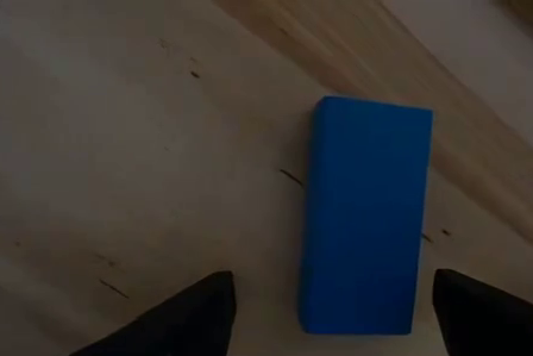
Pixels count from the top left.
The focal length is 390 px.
lateral and vertical TCP move to the blue block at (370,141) = Right 6mm / up 41mm.
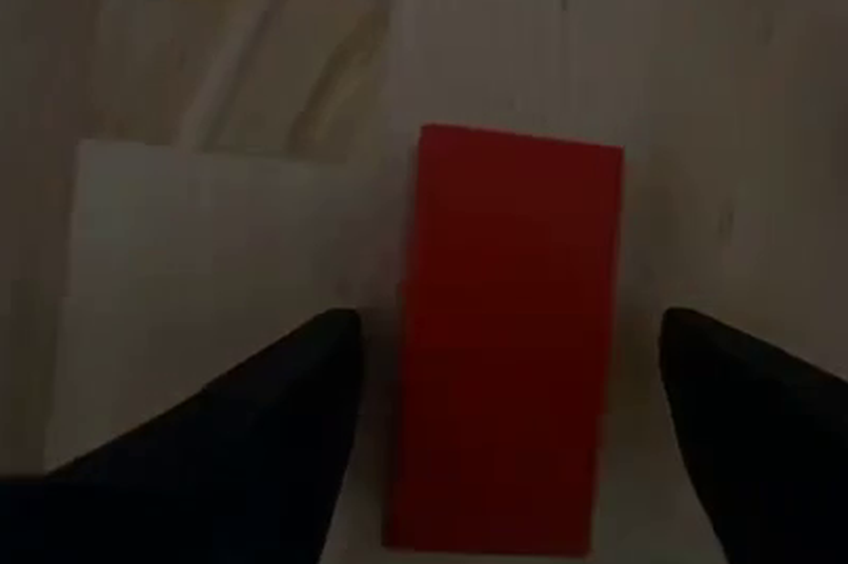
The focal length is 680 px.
lateral and vertical TCP move to the red block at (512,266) = Left 2mm / up 21mm.
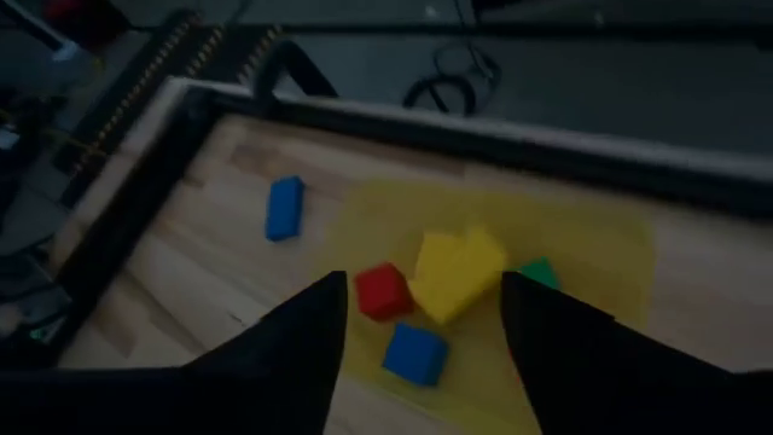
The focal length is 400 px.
lateral and vertical TCP move to the red block at (384,301) = Left 14mm / down 92mm.
